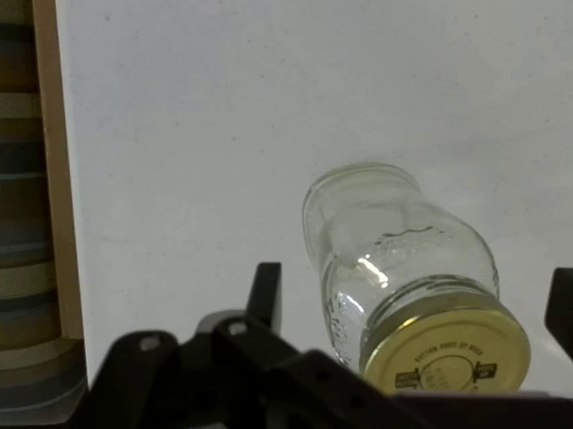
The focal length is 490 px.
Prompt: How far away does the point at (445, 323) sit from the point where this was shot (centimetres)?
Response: Roughly 17.2 centimetres.

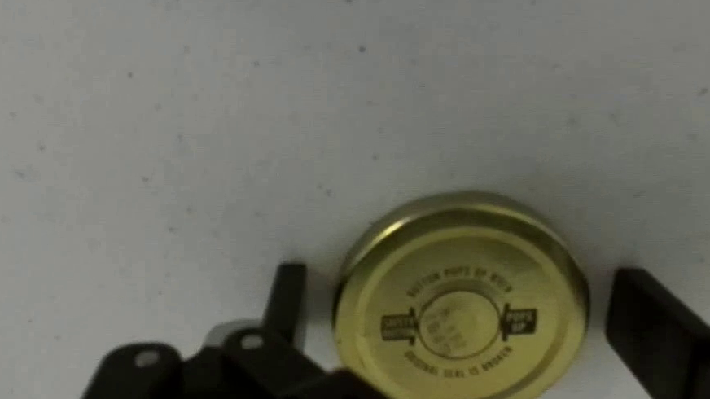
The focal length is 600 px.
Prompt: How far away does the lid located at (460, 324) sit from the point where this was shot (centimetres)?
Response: Roughly 15.5 centimetres.

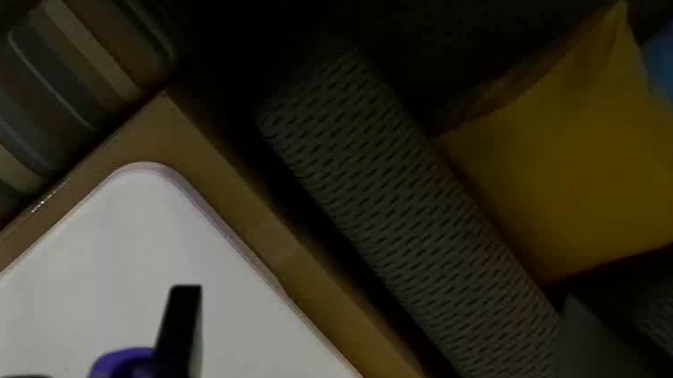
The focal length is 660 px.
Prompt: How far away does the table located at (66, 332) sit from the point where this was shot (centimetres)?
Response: Roughly 60.2 centimetres.

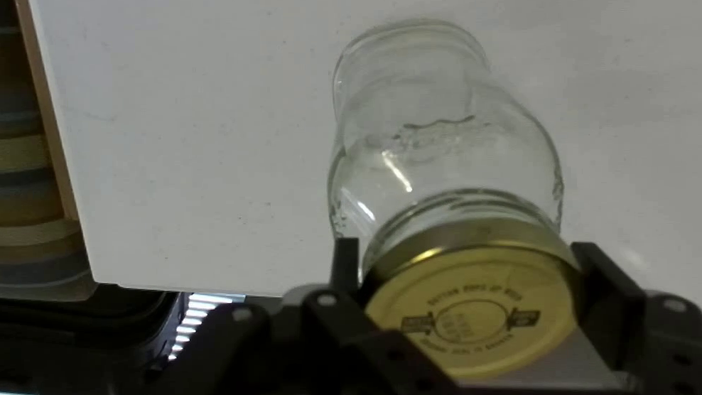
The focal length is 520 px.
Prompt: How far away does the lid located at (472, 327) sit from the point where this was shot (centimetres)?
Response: Roughly 15.0 centimetres.

